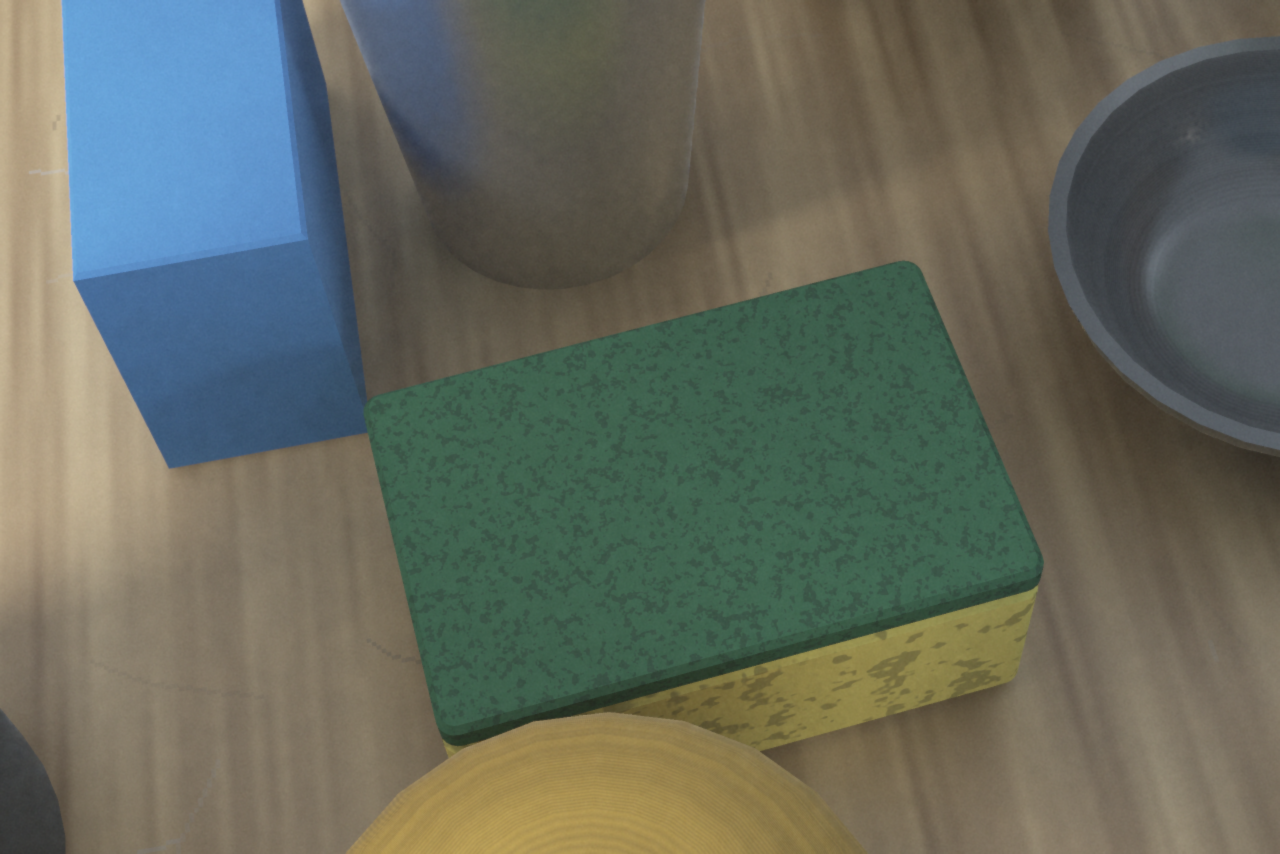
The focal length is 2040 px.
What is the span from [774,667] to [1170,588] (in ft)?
0.255

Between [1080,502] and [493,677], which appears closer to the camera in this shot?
[493,677]

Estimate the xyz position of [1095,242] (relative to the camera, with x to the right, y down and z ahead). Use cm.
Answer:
(7.9, -3.2, 35.5)

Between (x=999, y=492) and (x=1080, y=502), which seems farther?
(x=1080, y=502)

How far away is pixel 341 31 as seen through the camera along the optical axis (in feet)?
1.334

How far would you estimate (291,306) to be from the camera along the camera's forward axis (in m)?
0.322

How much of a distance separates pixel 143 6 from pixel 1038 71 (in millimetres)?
168

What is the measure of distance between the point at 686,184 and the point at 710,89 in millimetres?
27

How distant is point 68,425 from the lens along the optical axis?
1.188 feet

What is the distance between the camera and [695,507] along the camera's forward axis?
0.301 metres

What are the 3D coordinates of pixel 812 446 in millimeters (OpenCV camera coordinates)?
(26, 3, 305)

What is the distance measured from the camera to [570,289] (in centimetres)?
37.1

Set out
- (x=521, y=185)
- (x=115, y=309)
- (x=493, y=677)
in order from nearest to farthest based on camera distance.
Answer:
(x=493, y=677) → (x=115, y=309) → (x=521, y=185)

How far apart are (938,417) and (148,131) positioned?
13.1 cm

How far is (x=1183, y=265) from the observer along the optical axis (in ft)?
1.186

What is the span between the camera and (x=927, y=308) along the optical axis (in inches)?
12.48

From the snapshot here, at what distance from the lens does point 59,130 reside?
0.398m
